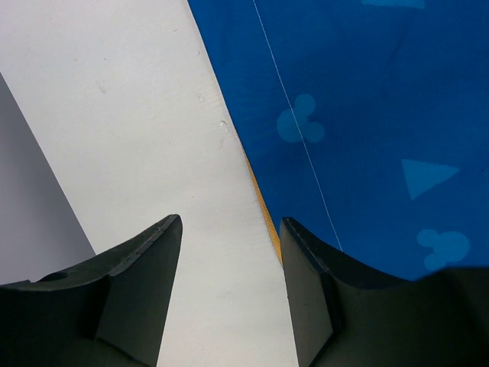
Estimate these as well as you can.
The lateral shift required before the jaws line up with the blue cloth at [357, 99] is 8 cm right.
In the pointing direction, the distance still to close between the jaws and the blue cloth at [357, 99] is 9 cm.
